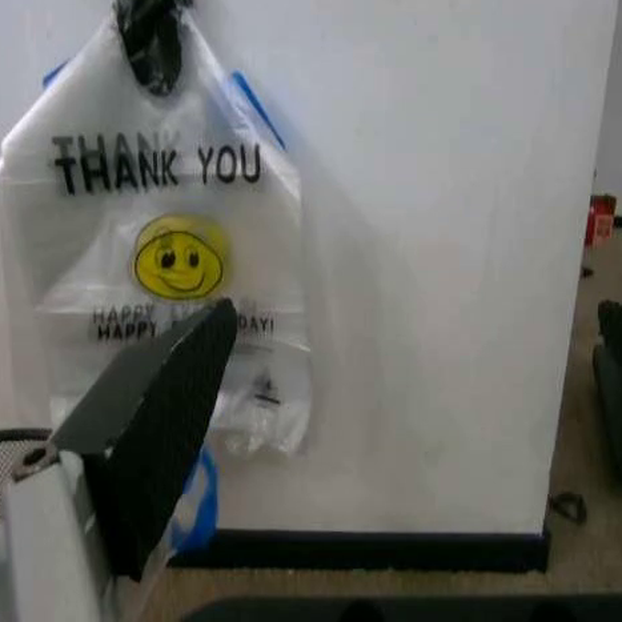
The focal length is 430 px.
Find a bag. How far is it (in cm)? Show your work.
Position in the image: (148, 205)
Endpoints: (3, 243), (300, 226)
Size in the image = sqrt((300 - 3)^2 + (243 - 226)^2) = 297 px
Actual size ≈ 31.7 cm
Distance = focal length * actual size / size in the image = 430 * 31.7 / 297 = 45.9 cm
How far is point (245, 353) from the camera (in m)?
0.522
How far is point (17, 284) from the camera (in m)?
0.469
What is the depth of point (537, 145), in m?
0.511
